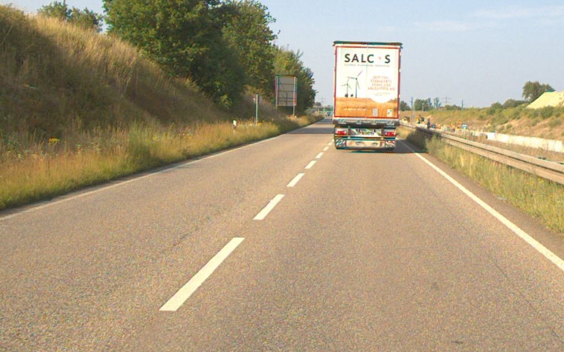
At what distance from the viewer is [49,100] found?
32.1m

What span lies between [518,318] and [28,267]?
5.02 meters

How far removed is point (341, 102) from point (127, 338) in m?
28.4

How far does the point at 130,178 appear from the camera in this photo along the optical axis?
899 inches

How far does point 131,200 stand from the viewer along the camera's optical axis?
17.1 metres

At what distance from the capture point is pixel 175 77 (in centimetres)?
6259

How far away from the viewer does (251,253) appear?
10562 millimetres

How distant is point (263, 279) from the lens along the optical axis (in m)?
8.84

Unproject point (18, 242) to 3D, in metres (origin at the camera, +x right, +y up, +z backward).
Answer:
(-3.12, -0.75, -11.67)

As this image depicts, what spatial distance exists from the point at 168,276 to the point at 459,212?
23.0ft

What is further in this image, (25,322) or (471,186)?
(471,186)

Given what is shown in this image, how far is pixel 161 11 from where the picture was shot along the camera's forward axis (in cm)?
5981

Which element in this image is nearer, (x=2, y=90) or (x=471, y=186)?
(x=471, y=186)

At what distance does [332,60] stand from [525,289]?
26.7 meters

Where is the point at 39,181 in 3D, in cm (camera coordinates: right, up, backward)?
(-474, -9, -1910)

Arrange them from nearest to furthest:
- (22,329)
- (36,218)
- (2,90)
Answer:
(22,329) < (36,218) < (2,90)

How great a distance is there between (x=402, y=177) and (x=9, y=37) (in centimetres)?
1867

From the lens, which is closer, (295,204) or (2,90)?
(295,204)

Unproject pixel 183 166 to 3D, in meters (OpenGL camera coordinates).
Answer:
(-2.82, 0.29, -27.67)

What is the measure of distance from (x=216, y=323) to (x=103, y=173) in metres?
14.4

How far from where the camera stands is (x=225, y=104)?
229ft

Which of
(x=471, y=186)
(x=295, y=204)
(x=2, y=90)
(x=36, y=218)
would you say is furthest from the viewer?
(x=2, y=90)

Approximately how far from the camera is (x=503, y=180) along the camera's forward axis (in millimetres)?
18786
